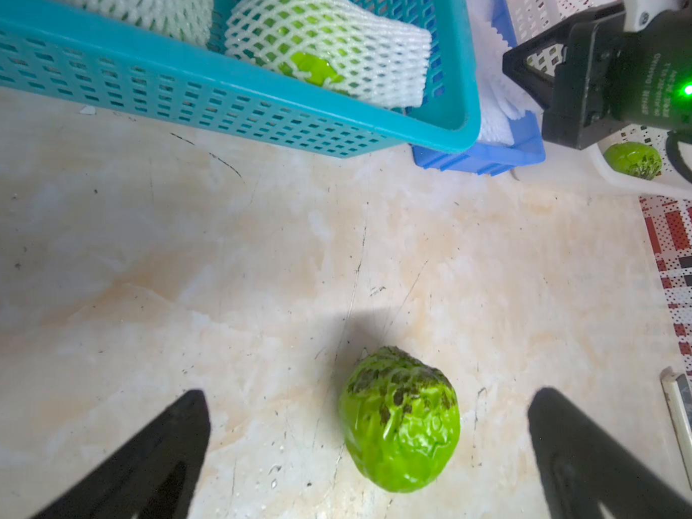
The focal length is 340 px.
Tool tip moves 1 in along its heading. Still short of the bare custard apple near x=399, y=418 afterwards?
yes
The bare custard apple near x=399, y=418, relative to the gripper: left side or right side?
right
